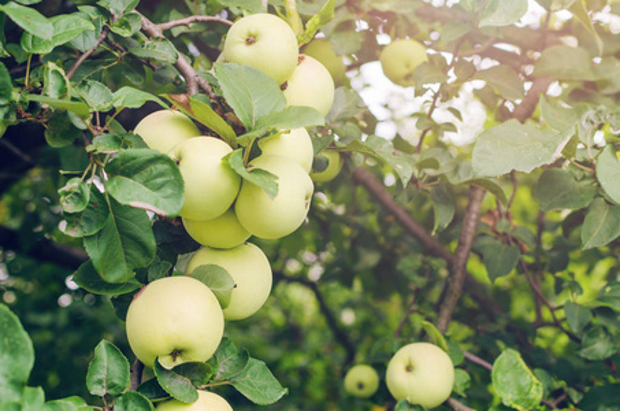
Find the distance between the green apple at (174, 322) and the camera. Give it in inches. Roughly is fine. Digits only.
22
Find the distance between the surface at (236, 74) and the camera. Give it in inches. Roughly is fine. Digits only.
23
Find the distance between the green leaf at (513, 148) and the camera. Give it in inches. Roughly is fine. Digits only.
28
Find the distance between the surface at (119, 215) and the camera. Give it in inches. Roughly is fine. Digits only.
22
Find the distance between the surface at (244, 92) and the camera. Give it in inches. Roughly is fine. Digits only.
23
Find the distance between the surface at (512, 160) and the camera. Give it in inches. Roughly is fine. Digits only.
28
